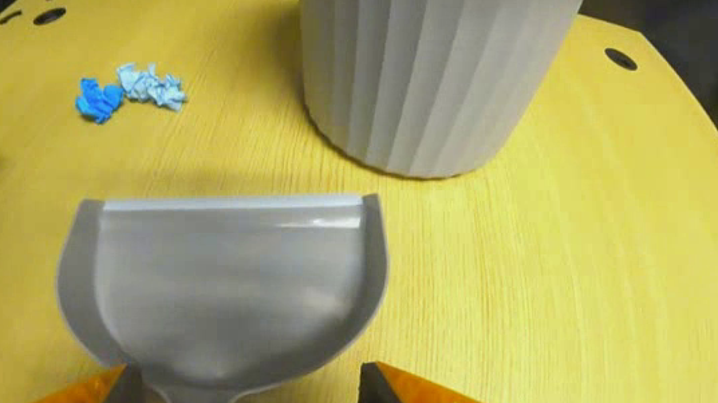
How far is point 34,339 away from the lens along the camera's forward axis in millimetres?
199

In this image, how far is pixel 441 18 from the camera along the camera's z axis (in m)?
0.189

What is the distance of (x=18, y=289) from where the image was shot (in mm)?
216

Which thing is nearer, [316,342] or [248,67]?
[316,342]

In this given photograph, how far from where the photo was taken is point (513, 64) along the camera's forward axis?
213 millimetres

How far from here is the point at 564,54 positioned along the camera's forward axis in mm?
441

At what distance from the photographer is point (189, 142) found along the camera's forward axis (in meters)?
0.314

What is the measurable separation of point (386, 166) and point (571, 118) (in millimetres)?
210

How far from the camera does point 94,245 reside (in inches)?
9.17

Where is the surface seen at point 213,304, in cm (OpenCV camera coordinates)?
(-8.2, 6.9, 23.2)

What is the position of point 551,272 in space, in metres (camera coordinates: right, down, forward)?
(0.137, 0.054, 0.274)

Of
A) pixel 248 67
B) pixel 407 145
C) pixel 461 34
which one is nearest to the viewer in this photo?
pixel 461 34

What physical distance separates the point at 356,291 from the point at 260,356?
7.0cm

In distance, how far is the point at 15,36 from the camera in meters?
0.407

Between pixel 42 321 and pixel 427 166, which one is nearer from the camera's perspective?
pixel 42 321

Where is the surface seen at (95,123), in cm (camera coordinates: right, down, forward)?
(-22.7, -7.9, 31.7)

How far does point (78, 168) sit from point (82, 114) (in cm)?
7.7

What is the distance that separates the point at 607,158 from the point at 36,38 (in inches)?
26.69

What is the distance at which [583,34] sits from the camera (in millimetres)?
482

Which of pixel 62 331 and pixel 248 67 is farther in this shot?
pixel 248 67

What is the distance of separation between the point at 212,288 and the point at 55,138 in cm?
22.5

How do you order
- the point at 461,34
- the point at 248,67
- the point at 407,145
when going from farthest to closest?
the point at 248,67 → the point at 407,145 → the point at 461,34

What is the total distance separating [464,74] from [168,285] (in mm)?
218
